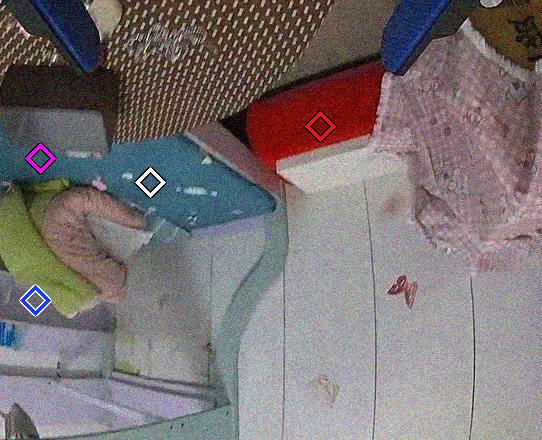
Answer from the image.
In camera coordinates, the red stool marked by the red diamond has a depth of one hundred twenty-four centimetres.
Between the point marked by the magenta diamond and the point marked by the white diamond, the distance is forty-five centimetres.
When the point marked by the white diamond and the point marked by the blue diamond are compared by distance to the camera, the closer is the point marked by the white diamond.
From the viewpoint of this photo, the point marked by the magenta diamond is one hundred seven centimetres away.
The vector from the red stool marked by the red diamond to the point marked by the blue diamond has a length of one hundred sixty-four centimetres.
